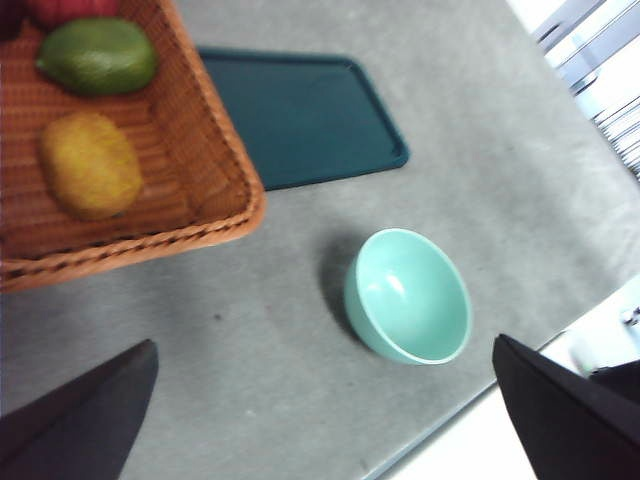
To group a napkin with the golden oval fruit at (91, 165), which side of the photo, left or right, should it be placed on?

left

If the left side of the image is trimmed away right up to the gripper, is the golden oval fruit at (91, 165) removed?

yes

